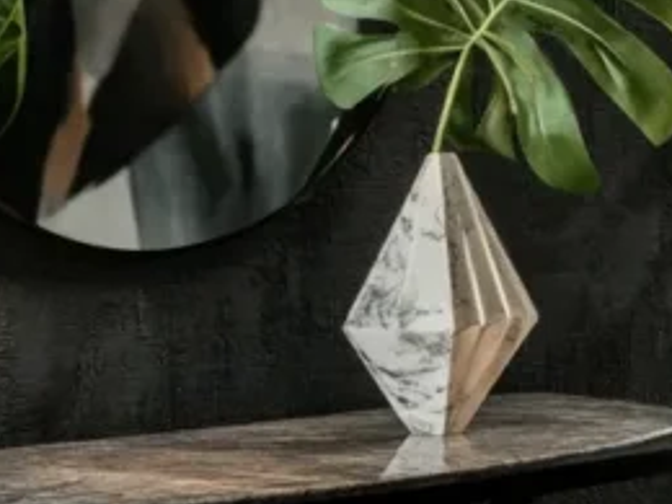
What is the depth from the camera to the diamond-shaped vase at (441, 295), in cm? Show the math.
Edges: (453, 153), (421, 438)
Physical size across the line of sight ≈ 35.8 cm
Size in the image = sqrt((453 - 421)^2 + (438 - 153)^2) = 287 px
Focal length ≈ 2980 px
Distance = focal length * physical size / size in the image = 2980 * 35.8 / 287 = 371.7 cm
